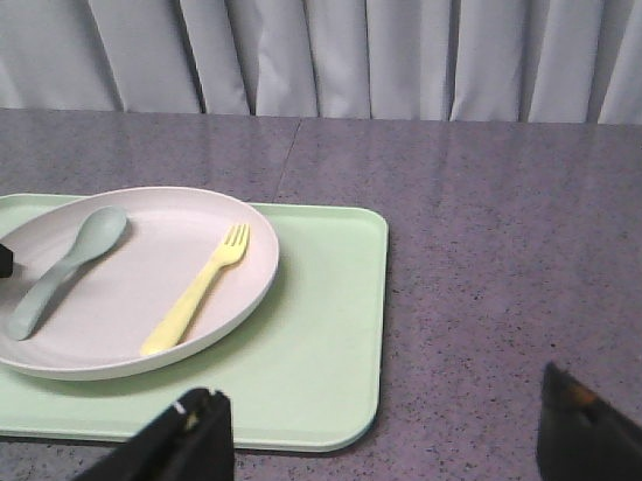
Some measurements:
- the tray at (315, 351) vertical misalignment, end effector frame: down by 0.12 m
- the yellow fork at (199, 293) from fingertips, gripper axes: left by 0.13 m, down by 0.10 m and forward by 0.30 m
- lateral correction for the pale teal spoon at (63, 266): left
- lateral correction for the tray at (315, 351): left by 0.04 m
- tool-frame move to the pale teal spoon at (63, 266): left by 0.25 m, down by 0.09 m and forward by 0.33 m
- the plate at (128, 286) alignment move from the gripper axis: left by 0.19 m and down by 0.10 m
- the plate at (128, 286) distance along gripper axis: 0.32 m
